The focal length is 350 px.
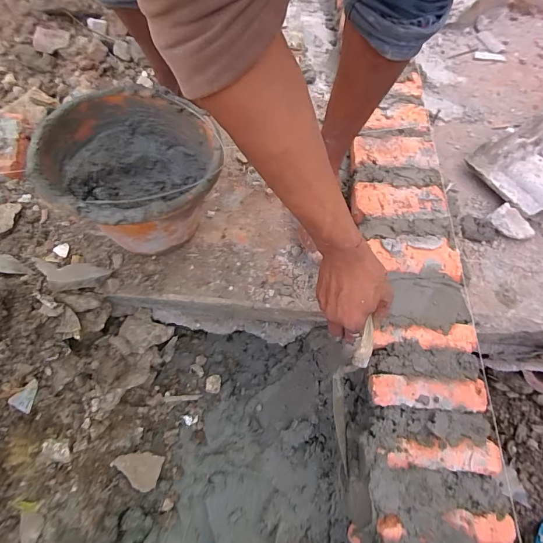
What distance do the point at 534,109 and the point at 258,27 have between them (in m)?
0.82

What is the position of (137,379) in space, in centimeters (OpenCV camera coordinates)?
(-23.2, 18.7, 60.4)

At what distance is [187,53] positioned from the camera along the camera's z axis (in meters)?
0.25

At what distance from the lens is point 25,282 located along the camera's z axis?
528 mm

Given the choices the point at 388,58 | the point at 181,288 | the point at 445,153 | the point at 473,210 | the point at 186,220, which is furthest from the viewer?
the point at 445,153

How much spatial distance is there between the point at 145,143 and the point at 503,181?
0.65 metres

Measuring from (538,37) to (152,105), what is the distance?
101.6 centimetres

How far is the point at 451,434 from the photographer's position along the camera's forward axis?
17.51 inches

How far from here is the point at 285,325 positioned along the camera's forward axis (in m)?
0.64

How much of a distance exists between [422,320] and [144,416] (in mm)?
496

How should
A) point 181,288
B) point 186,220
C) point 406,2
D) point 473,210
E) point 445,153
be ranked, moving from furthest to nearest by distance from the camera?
point 445,153
point 473,210
point 181,288
point 186,220
point 406,2

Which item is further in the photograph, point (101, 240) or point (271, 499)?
point (101, 240)

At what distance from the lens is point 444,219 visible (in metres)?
0.59

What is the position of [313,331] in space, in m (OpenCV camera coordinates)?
(0.076, 0.109, 0.629)

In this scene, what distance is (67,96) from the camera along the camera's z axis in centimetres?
74.9

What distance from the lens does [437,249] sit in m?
0.56

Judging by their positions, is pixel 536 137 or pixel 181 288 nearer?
pixel 181 288

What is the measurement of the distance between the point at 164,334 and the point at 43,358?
0.602ft

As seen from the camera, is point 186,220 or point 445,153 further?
point 445,153

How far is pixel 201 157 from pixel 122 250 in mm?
210

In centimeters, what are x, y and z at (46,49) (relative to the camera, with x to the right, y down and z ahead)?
(-48.5, -47.9, 75.4)

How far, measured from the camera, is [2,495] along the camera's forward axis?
47.3cm

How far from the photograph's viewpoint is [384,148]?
0.67 meters
